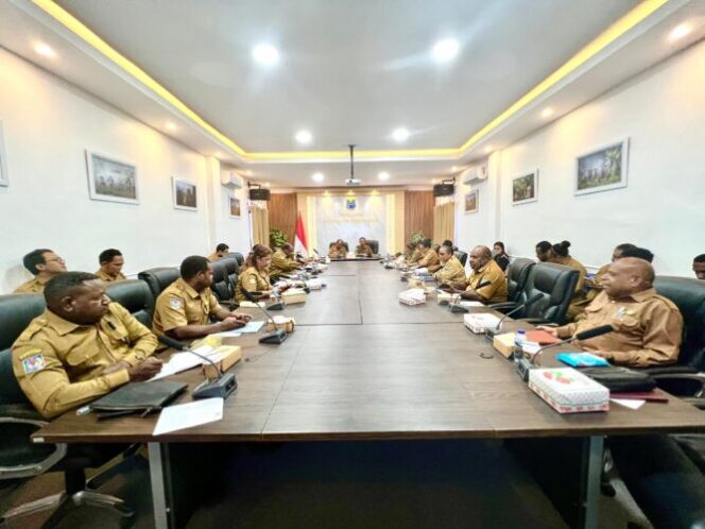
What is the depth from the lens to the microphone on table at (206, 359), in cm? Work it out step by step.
Edges: (157, 377), (235, 376)
Actual size across the line of sight ≈ 29.8 cm
Apparent size = √((235 − 157)² + (377 − 376)²) = 78 px
Focal length ≈ 300 px
Depth = focal length × actual size / apparent size = 300 × 29.8 / 78 = 114.6 cm
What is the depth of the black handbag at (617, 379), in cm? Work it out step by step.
Edges: (578, 368), (655, 386)
Actual size across the line of sight ≈ 27.8 cm
Apparent size = √((655 − 578)² + (386 − 368)²) = 79 px
Depth = focal length × actual size / apparent size = 300 × 27.8 / 79 = 105.6 cm
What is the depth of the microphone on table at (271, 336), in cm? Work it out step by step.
Edges: (243, 291), (285, 338)
Actual size across the line of sight ≈ 36.5 cm
Apparent size = √((285 − 243)² + (338 − 291)²) = 63 px
Depth = focal length × actual size / apparent size = 300 × 36.5 / 63 = 173.8 cm
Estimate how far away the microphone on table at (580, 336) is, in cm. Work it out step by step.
Edges: (521, 377), (609, 325)
Actual size across the line of sight ≈ 41.0 cm
Apparent size = √((609 − 521)² + (377 − 325)²) = 102 px
Depth = focal length × actual size / apparent size = 300 × 41.0 / 102 = 120.6 cm
